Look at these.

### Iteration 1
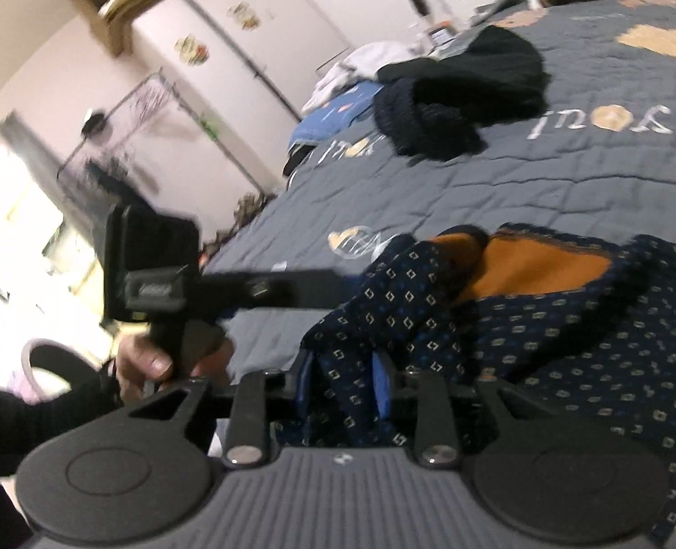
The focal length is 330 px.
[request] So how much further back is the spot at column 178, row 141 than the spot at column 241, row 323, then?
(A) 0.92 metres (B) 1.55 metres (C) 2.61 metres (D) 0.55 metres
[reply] (B) 1.55 metres
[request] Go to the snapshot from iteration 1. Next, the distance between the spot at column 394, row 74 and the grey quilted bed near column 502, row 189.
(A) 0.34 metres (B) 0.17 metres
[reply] (A) 0.34 metres

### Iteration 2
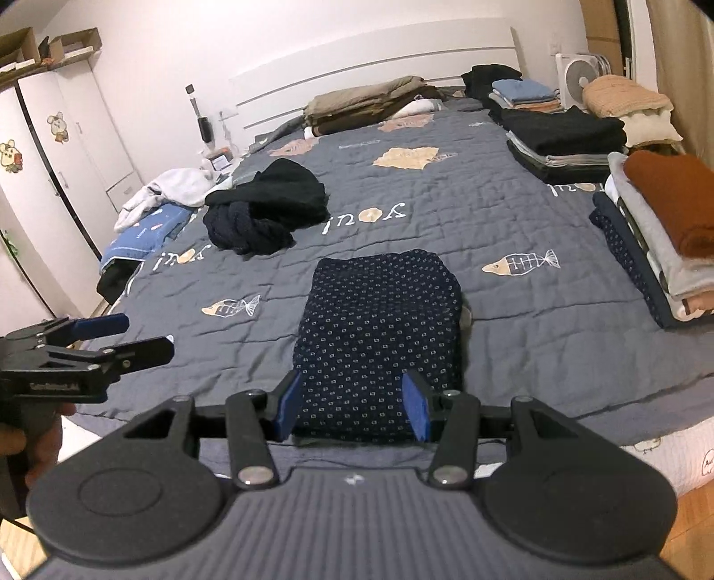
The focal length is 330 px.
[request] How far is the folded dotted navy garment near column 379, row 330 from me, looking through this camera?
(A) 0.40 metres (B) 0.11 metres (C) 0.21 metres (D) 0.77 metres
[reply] (A) 0.40 metres
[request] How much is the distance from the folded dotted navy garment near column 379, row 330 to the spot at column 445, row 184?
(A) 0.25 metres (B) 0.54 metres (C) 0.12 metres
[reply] (B) 0.54 metres
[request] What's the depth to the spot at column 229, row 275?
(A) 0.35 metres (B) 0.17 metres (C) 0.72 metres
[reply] (C) 0.72 metres
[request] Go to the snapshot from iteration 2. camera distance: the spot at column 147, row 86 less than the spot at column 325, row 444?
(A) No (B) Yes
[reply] (A) No
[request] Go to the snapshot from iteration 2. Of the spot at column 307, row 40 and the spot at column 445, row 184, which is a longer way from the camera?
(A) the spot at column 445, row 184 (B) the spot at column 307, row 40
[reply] (B) the spot at column 307, row 40
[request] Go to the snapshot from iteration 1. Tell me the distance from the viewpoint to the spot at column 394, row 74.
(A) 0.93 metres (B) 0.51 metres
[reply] (B) 0.51 metres
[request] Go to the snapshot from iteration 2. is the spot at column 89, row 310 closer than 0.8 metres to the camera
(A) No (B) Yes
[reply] (A) No
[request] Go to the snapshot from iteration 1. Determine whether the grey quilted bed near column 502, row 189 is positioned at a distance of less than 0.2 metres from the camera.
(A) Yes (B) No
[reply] (B) No
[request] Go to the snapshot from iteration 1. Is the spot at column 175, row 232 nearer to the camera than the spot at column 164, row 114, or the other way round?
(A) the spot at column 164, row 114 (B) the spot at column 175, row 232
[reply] (B) the spot at column 175, row 232
